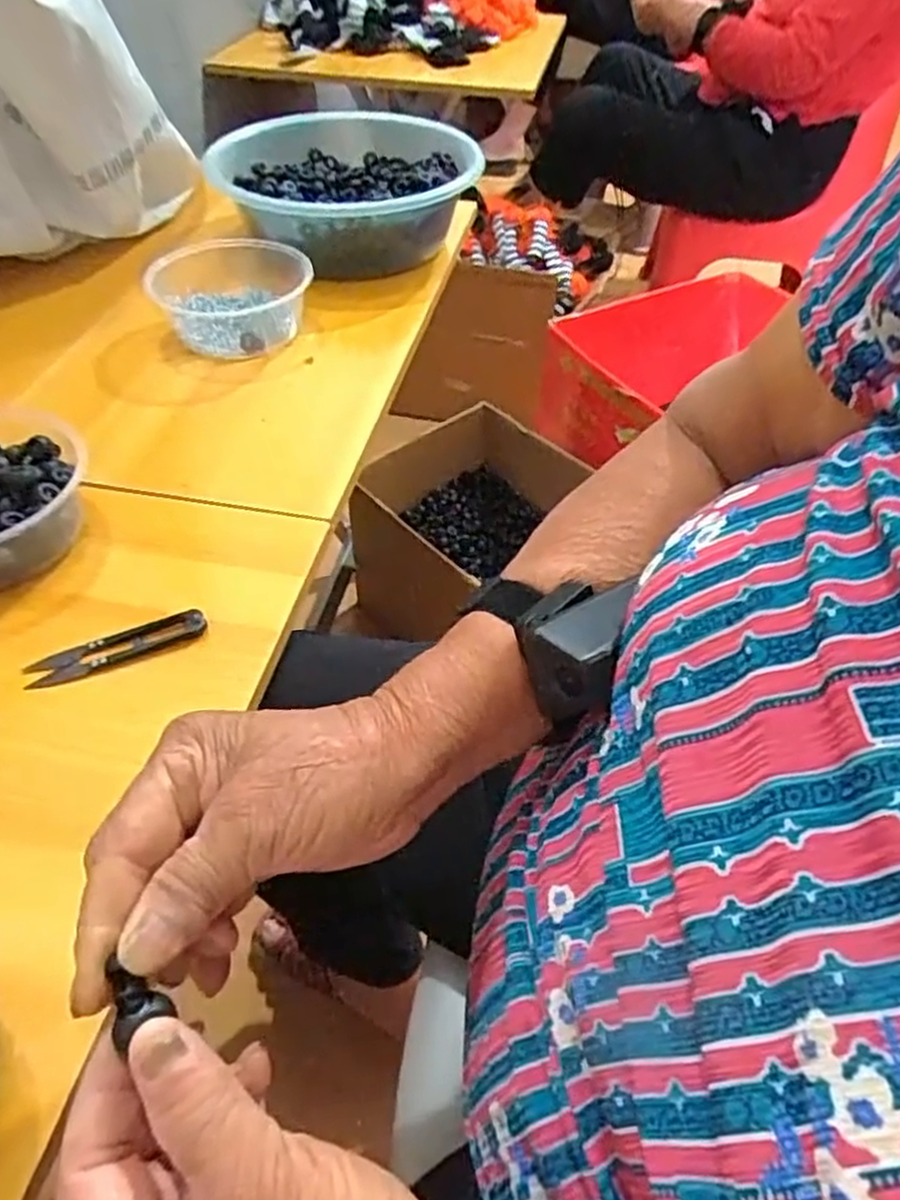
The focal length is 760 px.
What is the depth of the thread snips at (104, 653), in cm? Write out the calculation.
Edges: (25, 686), (208, 625)
True size ≈ 11.4 cm
Size in the image = sqrt((208 - 25)^2 + (686 - 625)^2) = 193 px
Depth = focal length * true size / size in the image = 760 * 11.4 / 193 = 44.9 cm
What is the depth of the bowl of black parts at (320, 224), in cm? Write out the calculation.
Edges: (201, 166), (485, 166)
True size ≈ 30.3 cm
Size in the image = 485 - 201 = 284 px
Depth = focal length * true size / size in the image = 760 * 30.3 / 284 = 81.1 cm
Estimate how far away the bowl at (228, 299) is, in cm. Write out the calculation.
Edges: (142, 281), (312, 281)
True size ≈ 15.6 cm
Size in the image = 312 - 142 = 170 px
Depth = focal length * true size / size in the image = 760 * 15.6 / 170 = 69.7 cm
